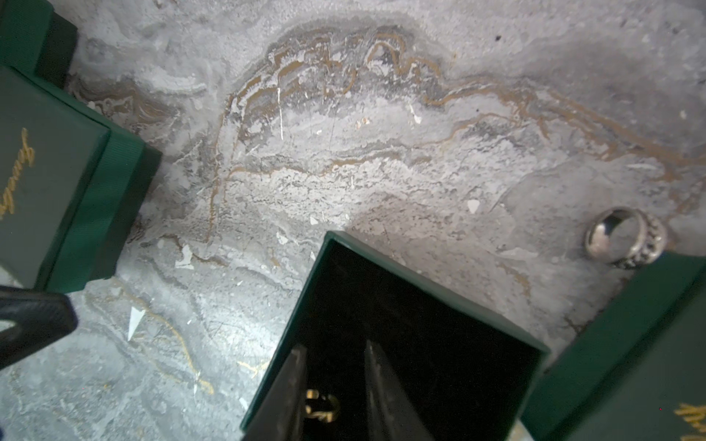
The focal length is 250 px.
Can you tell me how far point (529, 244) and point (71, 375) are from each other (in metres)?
0.272

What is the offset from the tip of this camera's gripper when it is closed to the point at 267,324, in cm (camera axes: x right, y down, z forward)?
(-3.9, 0.3, 3.8)

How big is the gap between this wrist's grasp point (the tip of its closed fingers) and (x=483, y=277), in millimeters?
73

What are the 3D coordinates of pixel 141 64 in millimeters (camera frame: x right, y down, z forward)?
(-126, -91, 158)

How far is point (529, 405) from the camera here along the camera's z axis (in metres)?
0.101

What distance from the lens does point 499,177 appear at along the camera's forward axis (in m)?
0.115

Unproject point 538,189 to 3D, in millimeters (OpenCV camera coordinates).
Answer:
(91, -12, 112)

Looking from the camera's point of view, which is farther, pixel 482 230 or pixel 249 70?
pixel 249 70

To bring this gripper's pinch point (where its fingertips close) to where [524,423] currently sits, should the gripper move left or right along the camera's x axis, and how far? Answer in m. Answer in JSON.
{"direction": "right", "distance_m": 0.075}

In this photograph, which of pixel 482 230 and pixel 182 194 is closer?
pixel 482 230

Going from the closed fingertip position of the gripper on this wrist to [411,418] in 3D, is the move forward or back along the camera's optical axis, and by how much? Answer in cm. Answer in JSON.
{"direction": "back", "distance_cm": 3.4}

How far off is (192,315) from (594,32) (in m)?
0.240

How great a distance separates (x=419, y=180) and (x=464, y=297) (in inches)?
2.20

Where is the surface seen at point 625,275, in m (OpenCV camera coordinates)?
(0.121, 0.023, 0.104)

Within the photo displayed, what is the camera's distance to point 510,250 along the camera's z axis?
0.113m

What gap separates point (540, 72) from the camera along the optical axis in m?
0.114

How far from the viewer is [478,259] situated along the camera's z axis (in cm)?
11.5

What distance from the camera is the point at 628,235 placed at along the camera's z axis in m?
0.104

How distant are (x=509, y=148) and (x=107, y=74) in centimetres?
24.4

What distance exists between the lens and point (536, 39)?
0.377ft

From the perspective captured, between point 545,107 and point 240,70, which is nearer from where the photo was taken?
point 545,107

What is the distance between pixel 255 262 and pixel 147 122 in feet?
0.359

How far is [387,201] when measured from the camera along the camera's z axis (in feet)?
0.408

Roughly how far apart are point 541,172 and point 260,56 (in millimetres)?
156

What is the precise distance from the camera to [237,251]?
5.46 inches
